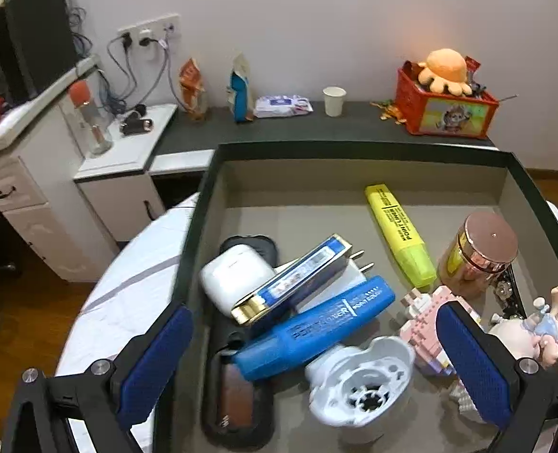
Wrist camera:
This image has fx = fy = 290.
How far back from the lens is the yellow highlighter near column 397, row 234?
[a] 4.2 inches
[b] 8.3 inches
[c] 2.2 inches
b
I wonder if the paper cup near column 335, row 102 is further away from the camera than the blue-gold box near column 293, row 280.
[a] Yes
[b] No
a
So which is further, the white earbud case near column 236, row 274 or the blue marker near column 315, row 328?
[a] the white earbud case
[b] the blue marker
a
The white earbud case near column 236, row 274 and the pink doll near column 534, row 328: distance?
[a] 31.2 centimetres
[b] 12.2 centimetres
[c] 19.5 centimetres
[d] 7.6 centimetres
c
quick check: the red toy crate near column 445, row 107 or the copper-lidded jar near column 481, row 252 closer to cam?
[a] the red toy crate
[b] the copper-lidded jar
b
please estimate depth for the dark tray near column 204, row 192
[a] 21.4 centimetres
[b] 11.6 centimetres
a
